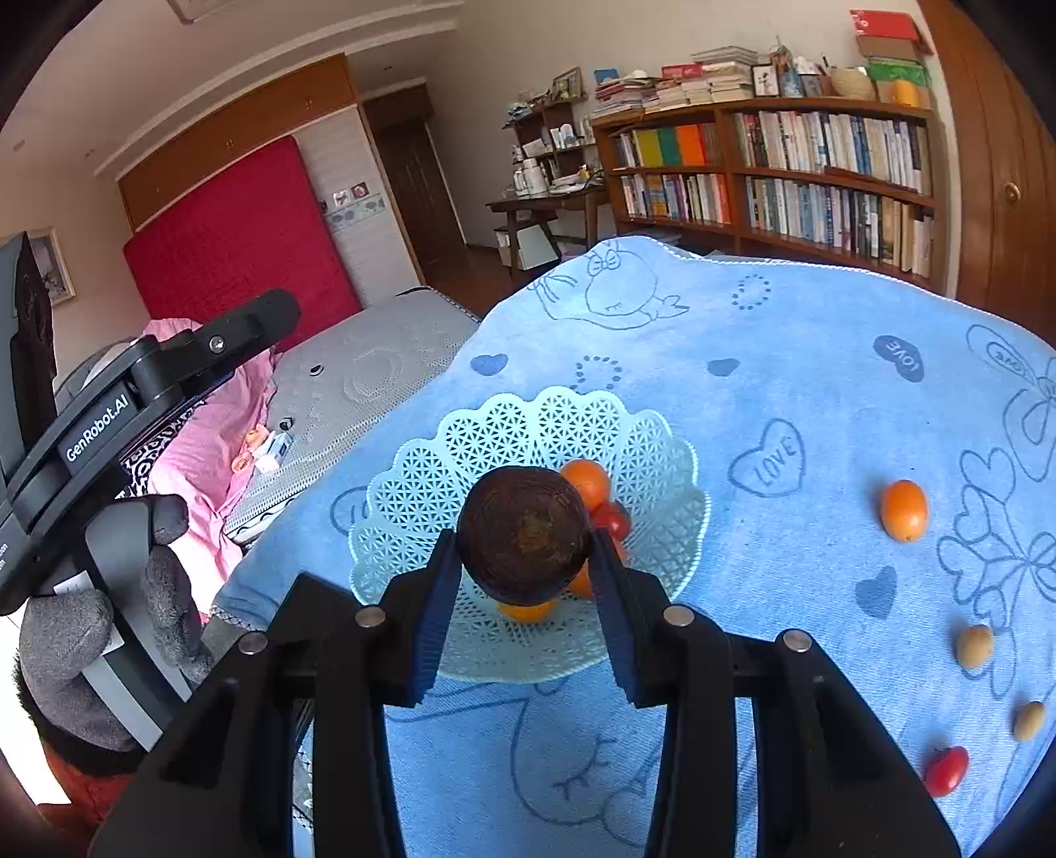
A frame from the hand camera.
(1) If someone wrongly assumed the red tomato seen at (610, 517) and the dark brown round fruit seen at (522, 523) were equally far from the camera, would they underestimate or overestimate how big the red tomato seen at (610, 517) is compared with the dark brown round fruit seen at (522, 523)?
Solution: Underestimate.
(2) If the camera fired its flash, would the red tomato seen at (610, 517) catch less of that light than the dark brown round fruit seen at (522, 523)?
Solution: Yes.
